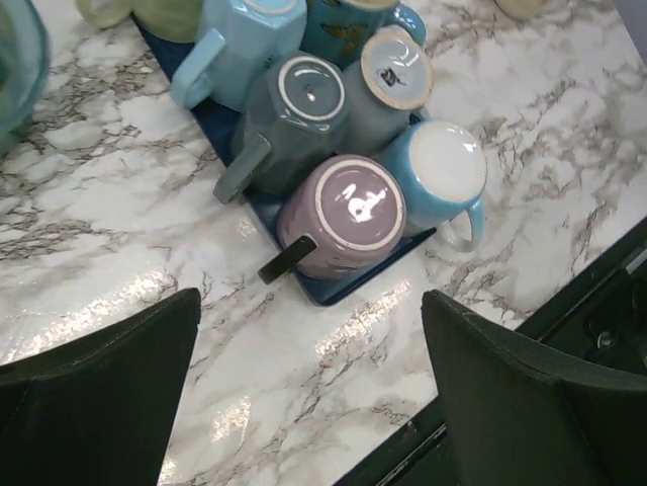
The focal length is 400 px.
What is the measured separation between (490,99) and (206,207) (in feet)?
1.165

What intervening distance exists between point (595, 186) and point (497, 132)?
0.535 ft

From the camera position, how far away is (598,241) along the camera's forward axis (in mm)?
497

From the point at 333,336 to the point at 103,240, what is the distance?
211 mm

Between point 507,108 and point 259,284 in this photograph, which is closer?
point 259,284

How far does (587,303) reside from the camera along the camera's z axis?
47.8 cm

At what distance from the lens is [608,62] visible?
0.551 m

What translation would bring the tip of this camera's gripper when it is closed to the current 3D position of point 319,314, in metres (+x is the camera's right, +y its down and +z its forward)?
(0.001, 0.043, 0.217)

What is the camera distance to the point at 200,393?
324 mm

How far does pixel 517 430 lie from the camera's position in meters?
0.075

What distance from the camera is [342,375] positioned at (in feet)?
1.197

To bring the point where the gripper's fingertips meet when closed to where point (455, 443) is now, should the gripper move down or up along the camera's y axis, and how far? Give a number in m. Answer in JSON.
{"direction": "down", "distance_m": 0.037}

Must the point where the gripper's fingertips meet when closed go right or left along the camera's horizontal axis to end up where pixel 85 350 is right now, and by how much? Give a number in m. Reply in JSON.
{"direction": "left", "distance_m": 0.047}

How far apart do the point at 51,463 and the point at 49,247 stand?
0.287 m

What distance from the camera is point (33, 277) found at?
297mm

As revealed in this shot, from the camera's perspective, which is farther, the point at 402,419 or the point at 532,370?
the point at 402,419

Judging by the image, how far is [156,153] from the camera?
33.8 cm

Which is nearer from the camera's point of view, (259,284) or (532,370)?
(532,370)

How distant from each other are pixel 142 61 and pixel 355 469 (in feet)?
1.348

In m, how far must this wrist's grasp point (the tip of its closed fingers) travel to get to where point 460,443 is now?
0.069

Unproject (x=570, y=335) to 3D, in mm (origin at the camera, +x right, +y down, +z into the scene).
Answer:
(287, 103, 461)

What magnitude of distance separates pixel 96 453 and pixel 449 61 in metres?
0.495

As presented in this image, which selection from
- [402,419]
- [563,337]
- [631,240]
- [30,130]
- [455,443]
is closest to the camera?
[455,443]

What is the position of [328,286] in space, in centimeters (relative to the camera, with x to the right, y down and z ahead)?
(0.2, 3.5, 36.9)

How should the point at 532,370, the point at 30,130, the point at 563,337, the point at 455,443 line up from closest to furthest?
the point at 532,370 < the point at 455,443 < the point at 30,130 < the point at 563,337

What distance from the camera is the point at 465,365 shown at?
103 millimetres

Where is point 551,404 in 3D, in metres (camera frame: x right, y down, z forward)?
(0.036, 0.025, 0.063)
